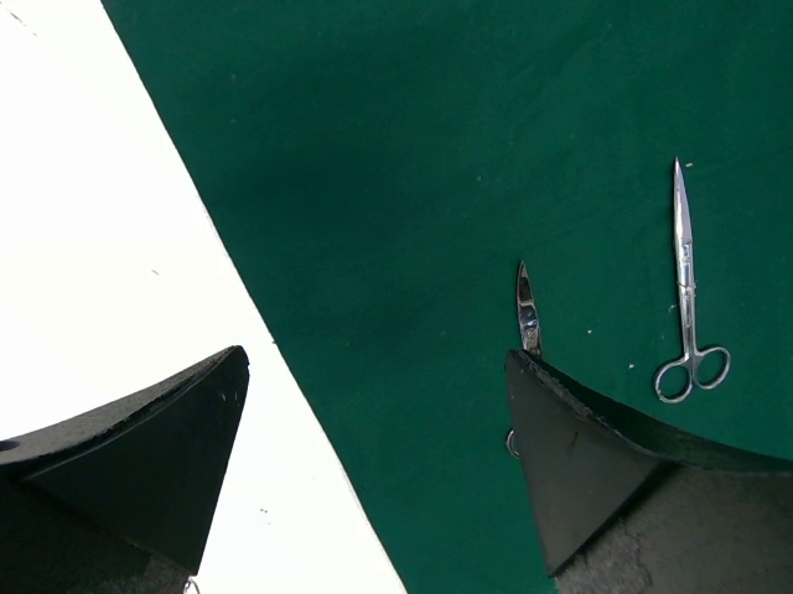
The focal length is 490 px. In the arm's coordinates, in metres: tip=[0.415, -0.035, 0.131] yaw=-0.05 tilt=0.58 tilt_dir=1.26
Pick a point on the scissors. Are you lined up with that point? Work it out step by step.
Scissors: pixel (692, 358)
Spot straight below the gripper: (351, 266)
Error right in the image ≈ 0.220 m
Error up in the image ≈ -0.068 m
Image right, in the arm's axes = (cos(yaw), sin(yaw)) = (cos(-0.05), sin(-0.05)) = (0.999, -0.050)
Image up, in the arm's axes = (-sin(yaw), cos(yaw)) = (0.050, 0.999)
Move = error right × image right + error up × image up = 0.220 × (0.999, -0.050) + (-0.068) × (0.050, 0.999) = (0.216, -0.079) m
Target = tip + move = (0.415, -0.035) + (0.216, -0.079) = (0.631, -0.114) m
Distance to move = √(0.216² + (-0.079)²) = 0.230 m
Lined up (within 0.02 m)? 0.230 ≥ 0.02, so no
